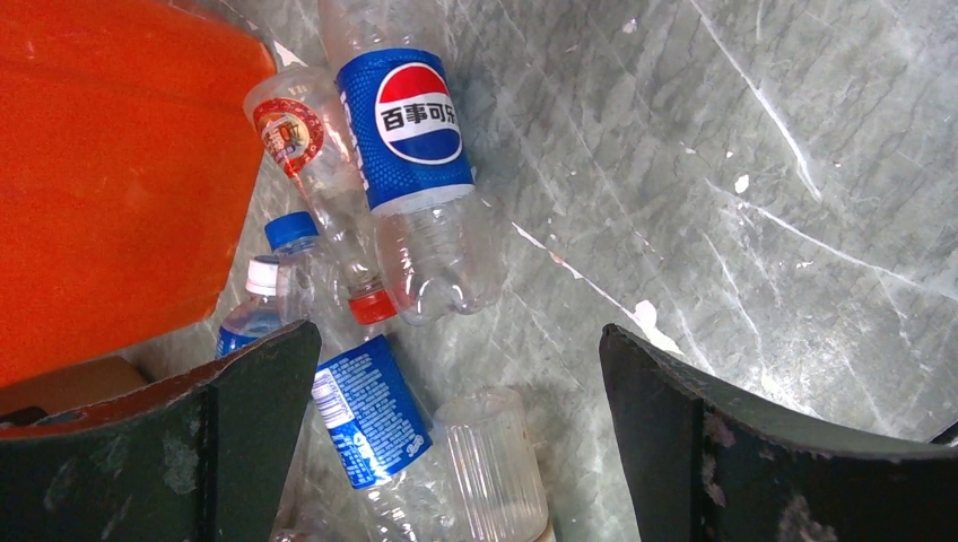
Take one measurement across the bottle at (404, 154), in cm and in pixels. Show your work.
True span: about 5.5 cm
Opposite edges: (359, 166), (461, 140)
Span in pixels = sqrt((461 - 359)^2 + (166 - 140)^2) = 105 px
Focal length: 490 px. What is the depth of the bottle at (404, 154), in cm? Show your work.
Distance = focal length * true span / span in pixels = 490 * 5.5 / 105 = 25.7 cm
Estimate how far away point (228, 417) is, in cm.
9.6
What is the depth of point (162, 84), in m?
0.268
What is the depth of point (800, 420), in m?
0.077
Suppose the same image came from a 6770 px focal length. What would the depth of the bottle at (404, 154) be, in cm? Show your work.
Distance = focal length * true span / span in pixels = 6770 * 5.5 / 105 = 354.6 cm
